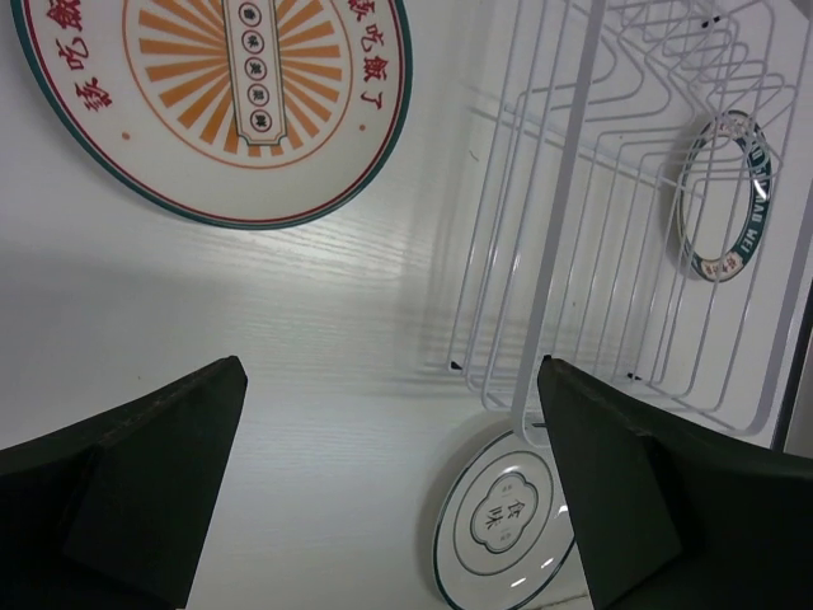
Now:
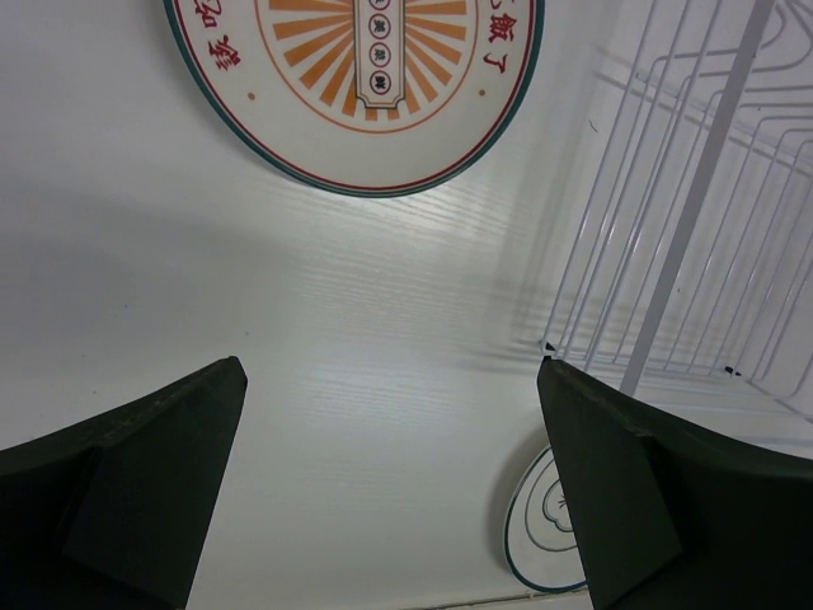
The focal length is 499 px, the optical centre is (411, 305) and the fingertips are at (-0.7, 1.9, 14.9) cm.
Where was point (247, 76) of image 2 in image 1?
[120, 117]
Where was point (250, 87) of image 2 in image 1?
[124, 127]
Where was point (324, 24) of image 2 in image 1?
[199, 67]
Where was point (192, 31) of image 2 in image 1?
[56, 72]
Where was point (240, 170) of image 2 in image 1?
[121, 211]
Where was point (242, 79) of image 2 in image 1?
[115, 120]
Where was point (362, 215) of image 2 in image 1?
[254, 249]
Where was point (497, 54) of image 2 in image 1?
[373, 92]
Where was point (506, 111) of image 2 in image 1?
[386, 143]
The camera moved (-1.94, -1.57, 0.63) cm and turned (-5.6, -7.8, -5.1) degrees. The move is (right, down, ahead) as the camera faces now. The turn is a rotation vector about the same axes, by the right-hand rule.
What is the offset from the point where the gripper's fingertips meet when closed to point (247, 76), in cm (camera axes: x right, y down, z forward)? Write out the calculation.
Match in image 1: (120, 117)
Lens distortion: small
Without the rotation = (120, 117) rotated by (5.6, 7.8, 5.1) degrees = (214, 51)
Disparity in x = 214 - 247 = -33 px
Pixels from centre = 214 - 411 = -197 px
Depth = (focal length * move right - pixels from centre * move ahead) / disparity = (499 * (-1.94) - (-197) * 0.63) / (-33) = (-968.06 - (-124.11)) / (-33) = -843.95 / (-33) = 25.6 cm
Right of the camera = (x - centre x) * depth / focal length = (247 - 411) * 25.6 / 499 = -8.4 cm
Down from the camera = (y - centre y) * depth / focal length = (76 - 305) * 25.6 / 499 = -11.7 cm
From the fingertips = (right, down, depth) - fingertips = (-8.4, -11.7, 25.6) - (-0.7, 1.9, 14.9) = (-7.7, -13.6, 10.7) cm
Would the fingertips close on that exact spot? no
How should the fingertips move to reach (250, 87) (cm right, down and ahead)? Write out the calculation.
Match in image 1: (124, 127)
Lens distortion: small
Without the rotation = (124, 127) rotated by (5.6, 7.8, 5.1) degrees = (217, 62)
Disparity in x = 217 - 250 = -33 px
Pixels from centre = 217 - 411 = -194 px
Depth = (focal length * move right - pixels from centre * move ahead) / disparity = (499 * (-1.94) - (-194) * 0.63) / (-33) = (-968.06 - (-122.22)) / (-33) = -845.84 / (-33) = 25.6 cm
Right of the camera = (x - centre x) * depth / focal length = (250 - 411) * 25.6 / 499 = -8.3 cm
Down from the camera = (y - centre y) * depth / focal length = (87 - 305) * 25.6 / 499 = -11.2 cm
From the fingertips = (right, down, depth) - fingertips = (-8.3, -11.2, 25.6) - (-0.7, 1.9, 14.9) = (-7.6, -13.1, 10.7) cm
Would the fingertips close on that exact spot? no
